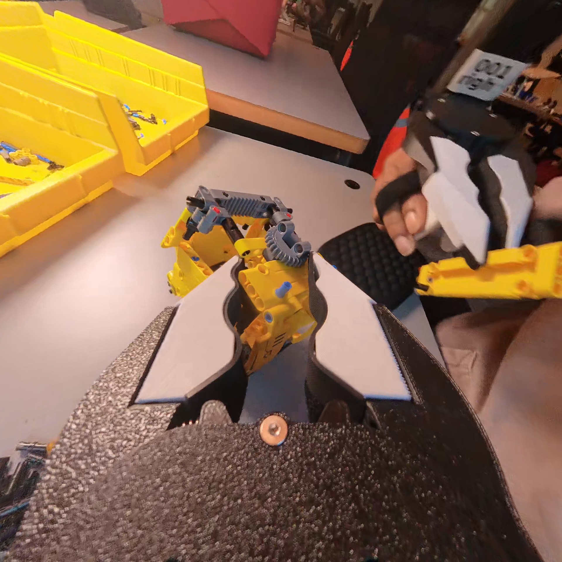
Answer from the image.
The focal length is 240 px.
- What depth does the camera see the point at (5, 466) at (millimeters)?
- Around 142 millimeters.
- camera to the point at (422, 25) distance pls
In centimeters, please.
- Around 74.8 centimeters.
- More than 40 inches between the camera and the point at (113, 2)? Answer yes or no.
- No.
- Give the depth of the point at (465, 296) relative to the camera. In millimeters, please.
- Around 141 millimeters.
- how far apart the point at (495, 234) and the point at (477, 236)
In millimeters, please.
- Around 20 millimeters.
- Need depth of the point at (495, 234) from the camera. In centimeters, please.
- Around 14.0 centimeters.
